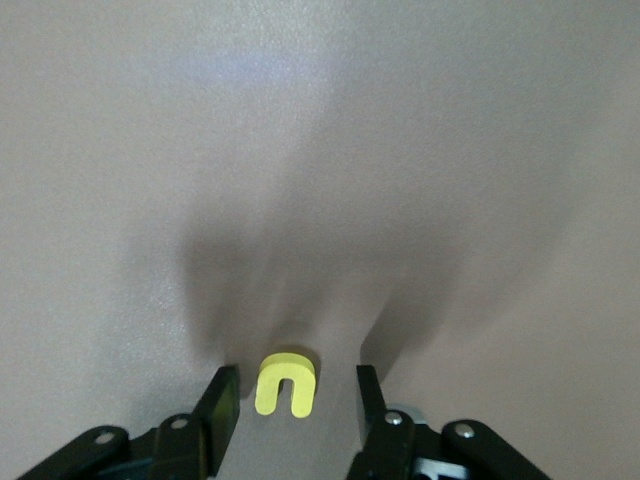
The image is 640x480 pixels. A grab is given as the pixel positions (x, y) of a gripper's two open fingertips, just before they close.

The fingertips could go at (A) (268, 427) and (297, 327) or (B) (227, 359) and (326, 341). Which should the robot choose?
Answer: A

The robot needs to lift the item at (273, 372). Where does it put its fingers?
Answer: [[229, 379], [339, 381]]

